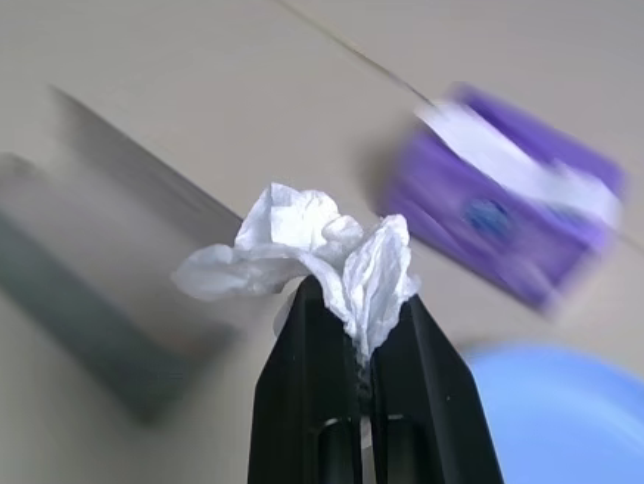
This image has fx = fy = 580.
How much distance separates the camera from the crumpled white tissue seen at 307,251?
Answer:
4.8 in.
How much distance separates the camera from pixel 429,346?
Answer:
3.9 in.
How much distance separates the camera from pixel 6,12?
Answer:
14.3 in.
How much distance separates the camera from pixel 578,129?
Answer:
18.4 in.
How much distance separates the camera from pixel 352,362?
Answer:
3.8 in.
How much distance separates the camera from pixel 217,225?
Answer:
12.4 in.
